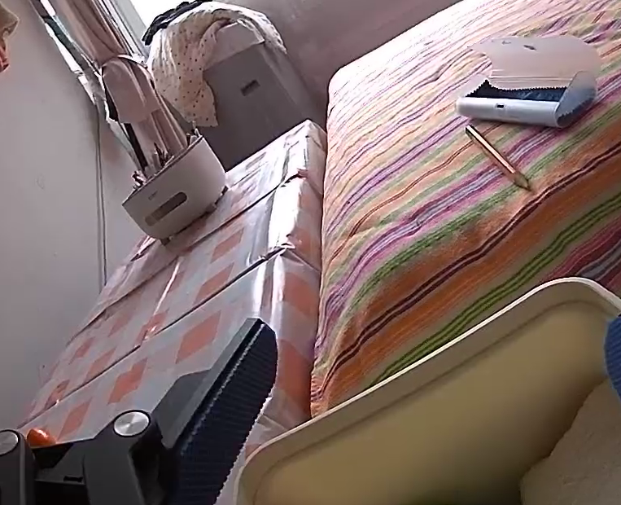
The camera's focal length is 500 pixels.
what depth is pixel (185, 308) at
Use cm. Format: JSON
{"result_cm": 58.8}
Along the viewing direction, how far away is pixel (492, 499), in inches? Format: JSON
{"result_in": 9.9}
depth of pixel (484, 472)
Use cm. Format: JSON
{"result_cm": 24.6}
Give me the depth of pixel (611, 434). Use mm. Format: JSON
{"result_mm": 200}
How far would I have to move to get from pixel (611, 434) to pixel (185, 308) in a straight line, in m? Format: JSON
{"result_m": 0.485}
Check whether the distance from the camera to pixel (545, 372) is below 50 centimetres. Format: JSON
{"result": true}
